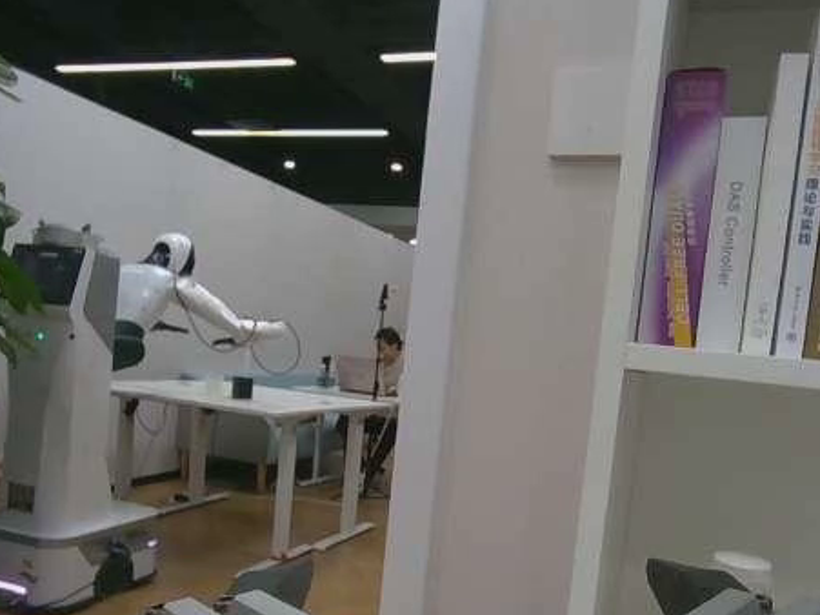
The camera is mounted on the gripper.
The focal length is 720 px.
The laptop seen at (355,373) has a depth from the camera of 4743 millimeters.
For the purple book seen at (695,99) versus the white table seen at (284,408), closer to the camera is the purple book.
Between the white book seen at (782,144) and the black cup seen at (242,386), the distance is 3036 millimeters.
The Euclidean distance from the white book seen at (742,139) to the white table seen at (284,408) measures 2846 millimeters.
